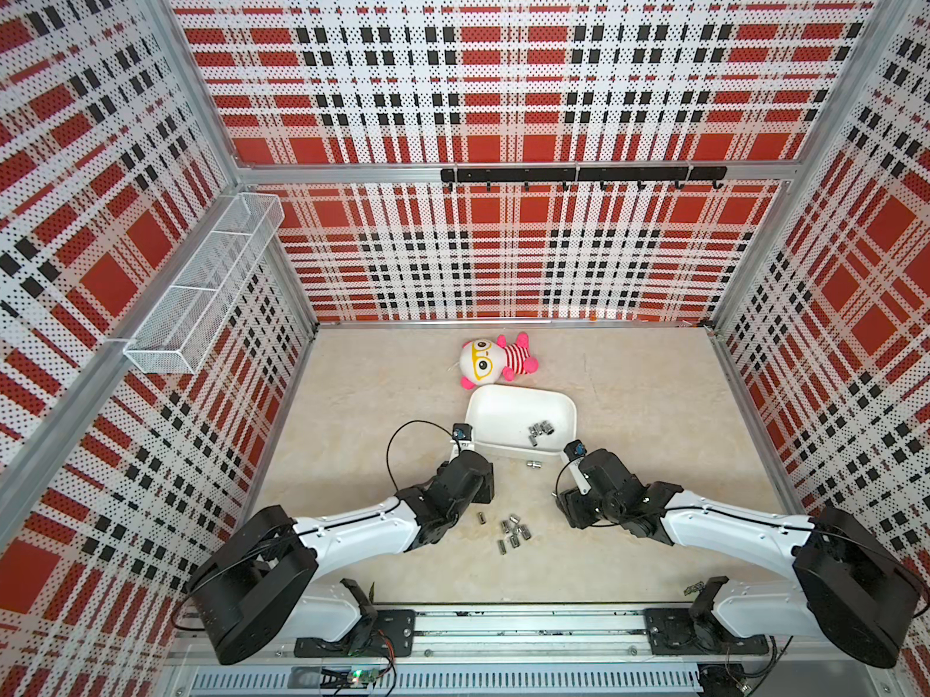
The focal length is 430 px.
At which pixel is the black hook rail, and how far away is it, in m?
(486, 176), 0.898 m
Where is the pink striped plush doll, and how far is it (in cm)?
(482, 361), 105.3 cm
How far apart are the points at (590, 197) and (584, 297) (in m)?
0.32
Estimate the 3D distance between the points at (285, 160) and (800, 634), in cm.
117.3
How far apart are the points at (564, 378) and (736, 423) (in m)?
0.42
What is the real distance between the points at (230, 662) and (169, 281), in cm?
58.8
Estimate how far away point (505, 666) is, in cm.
73.8
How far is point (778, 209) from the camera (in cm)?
97.1
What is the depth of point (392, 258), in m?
1.12
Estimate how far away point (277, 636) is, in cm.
45.7
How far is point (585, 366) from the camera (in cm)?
113.9
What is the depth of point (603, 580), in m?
0.81
